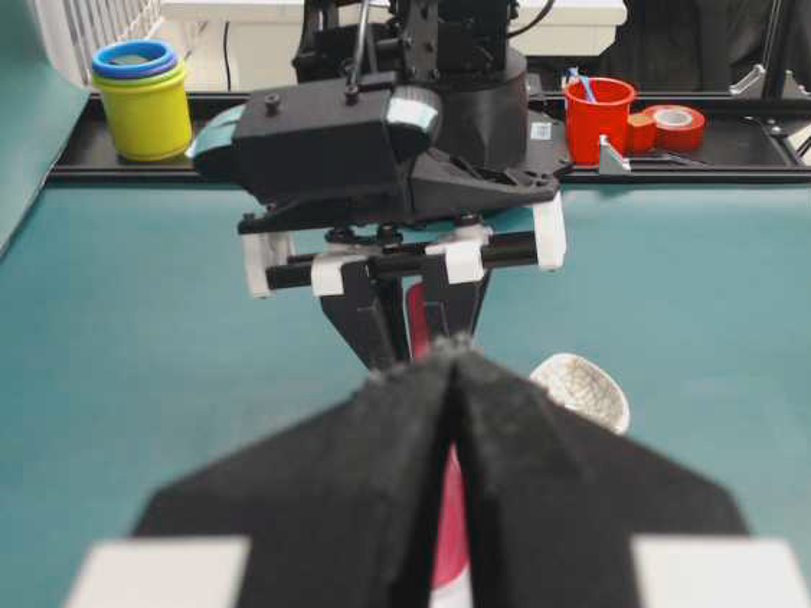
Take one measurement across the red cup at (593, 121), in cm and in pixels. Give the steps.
Real size ≈ 5.5 cm
Endpoints: (566, 121), (625, 121)
Apparent size = 625 − 566 = 59 px
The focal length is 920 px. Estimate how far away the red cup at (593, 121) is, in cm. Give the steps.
Depth = focal length × real size / apparent size = 920 × 5.5 / 59 = 85.8 cm
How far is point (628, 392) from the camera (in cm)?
58.7
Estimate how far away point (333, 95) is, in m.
0.340
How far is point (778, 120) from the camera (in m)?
0.959
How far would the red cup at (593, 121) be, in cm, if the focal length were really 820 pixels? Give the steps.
Depth = focal length × real size / apparent size = 820 × 5.5 / 59 = 76.4 cm
